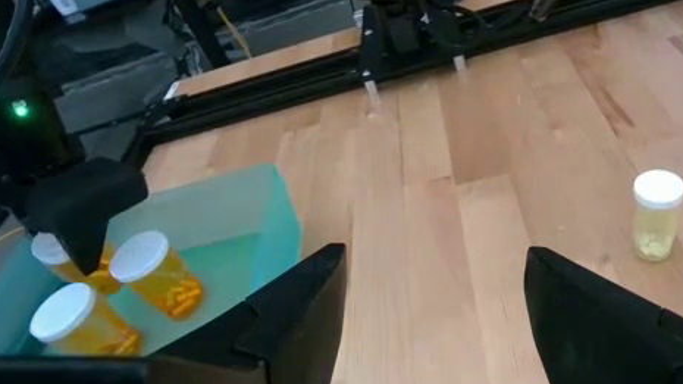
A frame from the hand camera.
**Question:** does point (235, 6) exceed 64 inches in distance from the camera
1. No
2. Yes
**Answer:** 2

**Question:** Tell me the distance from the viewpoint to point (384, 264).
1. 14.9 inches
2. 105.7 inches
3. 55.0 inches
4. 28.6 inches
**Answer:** 1

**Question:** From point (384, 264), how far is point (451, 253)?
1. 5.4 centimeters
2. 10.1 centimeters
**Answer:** 1

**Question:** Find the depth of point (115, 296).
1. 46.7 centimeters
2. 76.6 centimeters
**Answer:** 1

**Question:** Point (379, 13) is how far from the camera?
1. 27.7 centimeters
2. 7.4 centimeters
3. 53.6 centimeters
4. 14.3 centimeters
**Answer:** 3

